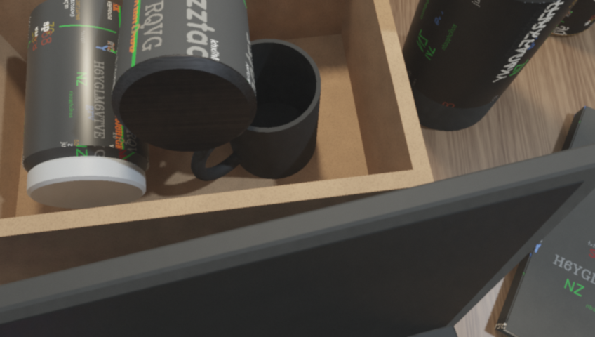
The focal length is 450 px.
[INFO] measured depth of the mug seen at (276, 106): 38.7 centimeters
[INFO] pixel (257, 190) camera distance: 24.1 centimeters
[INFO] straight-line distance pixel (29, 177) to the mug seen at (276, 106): 19.2 centimeters
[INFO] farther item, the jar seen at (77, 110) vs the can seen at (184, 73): The jar
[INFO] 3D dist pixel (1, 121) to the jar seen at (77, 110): 12.4 centimeters
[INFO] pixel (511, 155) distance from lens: 37.8 centimeters
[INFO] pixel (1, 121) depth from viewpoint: 35.4 centimeters
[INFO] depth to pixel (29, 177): 27.6 centimeters
